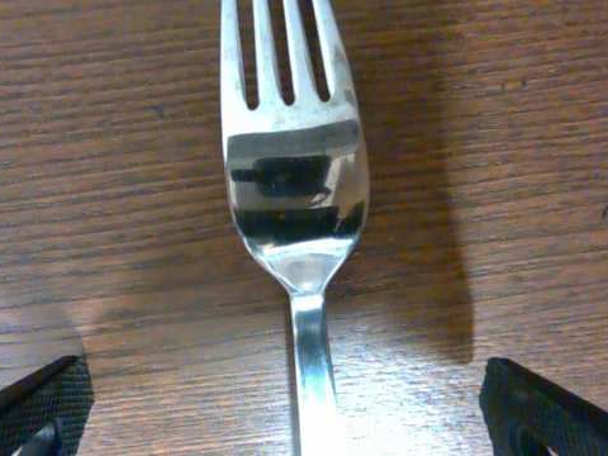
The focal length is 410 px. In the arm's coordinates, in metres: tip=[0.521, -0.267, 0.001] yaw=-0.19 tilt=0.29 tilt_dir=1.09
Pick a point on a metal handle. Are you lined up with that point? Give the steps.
Metal handle: at (319, 436)
Going straight down, the gripper lands at: (278, 365)
Gap right in the image: about 0.009 m
Gap up in the image: about -0.018 m
Image right, in the arm's axes = (cos(yaw), sin(yaw)) = (cos(-0.19), sin(-0.19)) = (0.982, -0.189)
Image up, in the arm's axes = (-sin(yaw), cos(yaw)) = (0.189, 0.982)
Move = gap right * image right + gap up * image up = 0.009 * (0.982, -0.189) + (-0.018) * (0.189, 0.982) = (0.005, -0.019) m
New position = tip + move = (0.521, -0.267) + (0.005, -0.019) = (0.526, -0.286) m
Distance to move = sqrt(0.005^2 + (-0.019)^2) = 0.01965 m
Lined up (within 0.02 m)? 0.01965 < 0.02, so yes
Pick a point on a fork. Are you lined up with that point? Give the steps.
Fork: at (294, 150)
Going straight down, the gripper lands at: (278, 365)
Gap right in the image: about 0.001 m
Gap up in the image: about 0.051 m
Image right, in the arm's axes = (cos(yaw), sin(yaw)) = (cos(-0.19), sin(-0.19)) = (0.982, -0.189)
Image up, in the arm's axes = (-sin(yaw), cos(yaw)) = (0.189, 0.982)
Move = gap right * image right + gap up * image up = 0.001 * (0.982, -0.189) + 0.051 * (0.189, 0.982) = (0.011, 0.050) m
New position = tip + move = (0.521, -0.267) + (0.011, 0.050) = (0.532, -0.217) m
Distance to move = sqrt(0.011^2 + 0.050^2) = 0.051 m
Lined up (within 0.02 m)? 0.051 >= 0.02, so no
